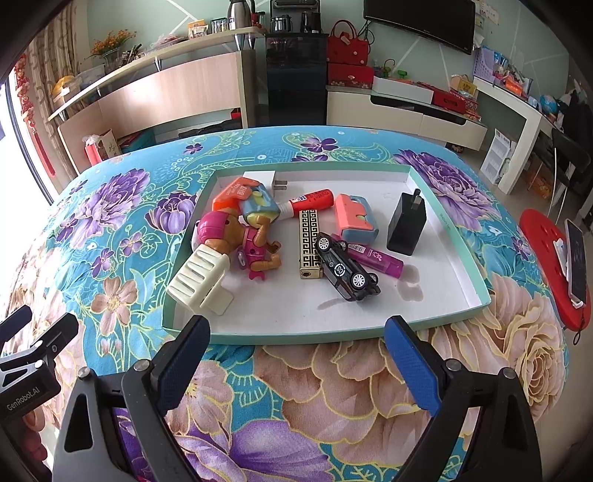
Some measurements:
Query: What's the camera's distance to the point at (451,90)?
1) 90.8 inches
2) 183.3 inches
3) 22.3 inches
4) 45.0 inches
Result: 4
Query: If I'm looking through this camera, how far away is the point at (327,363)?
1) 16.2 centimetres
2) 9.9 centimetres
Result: 1
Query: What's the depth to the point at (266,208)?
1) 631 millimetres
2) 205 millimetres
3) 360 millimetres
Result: 2
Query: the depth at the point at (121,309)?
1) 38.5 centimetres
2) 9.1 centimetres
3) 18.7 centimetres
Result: 3
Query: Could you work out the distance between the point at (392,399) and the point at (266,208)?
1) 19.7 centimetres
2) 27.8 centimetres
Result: 1
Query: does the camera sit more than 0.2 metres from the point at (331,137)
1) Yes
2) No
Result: 1
